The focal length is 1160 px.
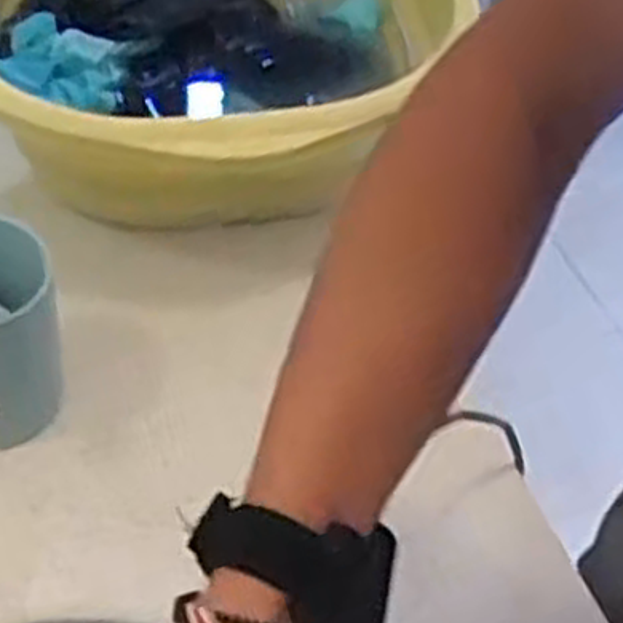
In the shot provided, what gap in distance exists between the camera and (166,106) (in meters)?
0.735

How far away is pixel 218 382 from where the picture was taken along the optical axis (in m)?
0.672

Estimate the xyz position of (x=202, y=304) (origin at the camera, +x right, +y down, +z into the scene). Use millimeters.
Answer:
(-69, -4, 719)

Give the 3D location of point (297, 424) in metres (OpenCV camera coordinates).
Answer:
(-0.005, 0.038, 0.393)

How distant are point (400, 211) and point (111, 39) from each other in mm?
433

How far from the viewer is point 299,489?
1.300 feet

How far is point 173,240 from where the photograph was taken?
74.1 cm

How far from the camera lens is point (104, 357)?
0.678 m

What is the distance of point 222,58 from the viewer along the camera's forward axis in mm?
768

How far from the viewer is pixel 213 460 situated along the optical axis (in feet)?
2.100

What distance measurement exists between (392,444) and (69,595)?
249 millimetres

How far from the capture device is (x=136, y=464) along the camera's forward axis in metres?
0.633

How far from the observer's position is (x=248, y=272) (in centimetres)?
73.7

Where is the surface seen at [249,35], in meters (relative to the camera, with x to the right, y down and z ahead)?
(-0.043, -0.186, 0.788)
